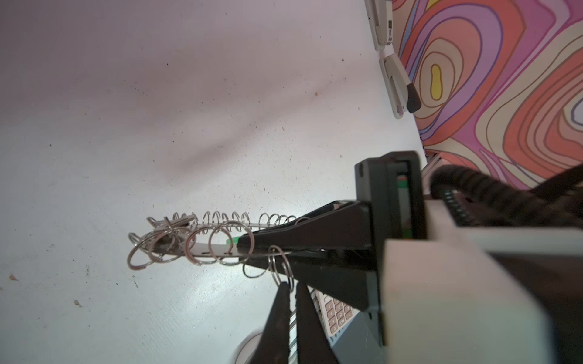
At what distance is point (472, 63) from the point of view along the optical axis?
509 millimetres

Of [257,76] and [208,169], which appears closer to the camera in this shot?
[208,169]

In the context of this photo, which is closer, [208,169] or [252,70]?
[208,169]

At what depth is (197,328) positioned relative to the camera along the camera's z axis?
0.307 m

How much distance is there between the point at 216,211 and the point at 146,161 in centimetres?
11.6

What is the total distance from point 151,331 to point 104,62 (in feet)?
1.114

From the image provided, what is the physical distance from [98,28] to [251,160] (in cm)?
25.0

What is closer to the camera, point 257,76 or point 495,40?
point 257,76

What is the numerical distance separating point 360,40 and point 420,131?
36.9 cm

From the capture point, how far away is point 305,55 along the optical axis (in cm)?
41.5

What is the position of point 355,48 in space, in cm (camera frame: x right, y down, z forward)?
(15.1, -29.4, 48.7)

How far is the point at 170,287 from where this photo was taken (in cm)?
29.2

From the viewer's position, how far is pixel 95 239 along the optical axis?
253mm

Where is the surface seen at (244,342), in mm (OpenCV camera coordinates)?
(-80, 257, 342)

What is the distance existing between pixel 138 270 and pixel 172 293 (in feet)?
0.182

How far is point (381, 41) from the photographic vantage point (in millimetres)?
511

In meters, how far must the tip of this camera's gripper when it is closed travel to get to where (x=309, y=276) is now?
0.020

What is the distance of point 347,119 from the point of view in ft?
1.538

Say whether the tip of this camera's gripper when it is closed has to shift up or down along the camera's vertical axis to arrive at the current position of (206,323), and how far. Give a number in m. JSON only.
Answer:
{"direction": "down", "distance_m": 0.158}

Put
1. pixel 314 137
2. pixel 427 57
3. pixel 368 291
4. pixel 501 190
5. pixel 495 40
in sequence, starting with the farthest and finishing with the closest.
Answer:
pixel 427 57 → pixel 495 40 → pixel 314 137 → pixel 368 291 → pixel 501 190

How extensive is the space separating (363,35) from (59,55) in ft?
1.818

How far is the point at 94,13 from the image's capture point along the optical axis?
0.844ft

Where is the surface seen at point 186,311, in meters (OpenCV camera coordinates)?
(-0.157, 0.184, 0.301)

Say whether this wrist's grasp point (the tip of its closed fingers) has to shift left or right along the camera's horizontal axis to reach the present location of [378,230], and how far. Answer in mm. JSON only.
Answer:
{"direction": "right", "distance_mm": 44}

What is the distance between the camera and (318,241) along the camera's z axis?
0.114m

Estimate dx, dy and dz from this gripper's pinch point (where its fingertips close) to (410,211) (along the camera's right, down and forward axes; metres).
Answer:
(0.060, -0.035, 0.009)

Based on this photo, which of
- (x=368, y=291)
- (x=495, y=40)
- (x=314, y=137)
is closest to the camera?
(x=368, y=291)
